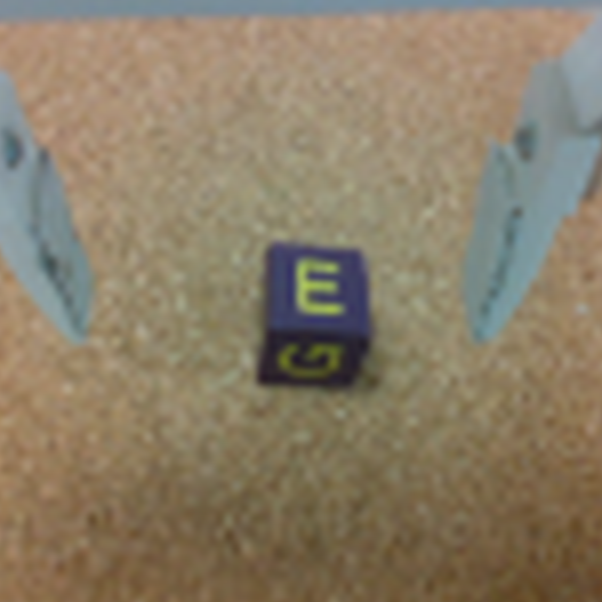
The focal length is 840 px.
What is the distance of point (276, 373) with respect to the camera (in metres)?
0.288

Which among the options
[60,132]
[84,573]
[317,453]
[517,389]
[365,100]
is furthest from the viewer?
[365,100]

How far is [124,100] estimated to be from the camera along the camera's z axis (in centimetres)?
37.3

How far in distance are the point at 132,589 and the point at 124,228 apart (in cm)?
14.0

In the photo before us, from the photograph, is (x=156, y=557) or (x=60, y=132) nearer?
(x=156, y=557)

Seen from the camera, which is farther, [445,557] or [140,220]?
[140,220]

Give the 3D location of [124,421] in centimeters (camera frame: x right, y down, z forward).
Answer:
(-5.8, 4.0, 28.0)

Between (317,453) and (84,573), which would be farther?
(317,453)

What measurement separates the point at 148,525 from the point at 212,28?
255mm

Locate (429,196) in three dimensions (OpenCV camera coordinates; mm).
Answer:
(56, -46, 369)

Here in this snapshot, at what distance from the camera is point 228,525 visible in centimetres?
26.5

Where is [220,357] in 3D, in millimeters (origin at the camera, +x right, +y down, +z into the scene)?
(-29, 20, 302)

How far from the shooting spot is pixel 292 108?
0.389 meters

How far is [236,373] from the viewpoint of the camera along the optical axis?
299 mm

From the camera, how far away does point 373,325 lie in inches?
12.68

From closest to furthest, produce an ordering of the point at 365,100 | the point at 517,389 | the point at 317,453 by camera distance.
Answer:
the point at 317,453 < the point at 517,389 < the point at 365,100

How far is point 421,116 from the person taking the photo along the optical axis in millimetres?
401

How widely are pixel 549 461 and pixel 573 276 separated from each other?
0.091 meters

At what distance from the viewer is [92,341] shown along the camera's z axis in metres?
0.297

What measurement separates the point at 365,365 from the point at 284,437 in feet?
0.143

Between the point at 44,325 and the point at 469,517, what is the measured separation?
16.0 cm

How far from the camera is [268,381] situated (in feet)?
0.959

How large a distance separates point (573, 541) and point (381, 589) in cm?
6.9
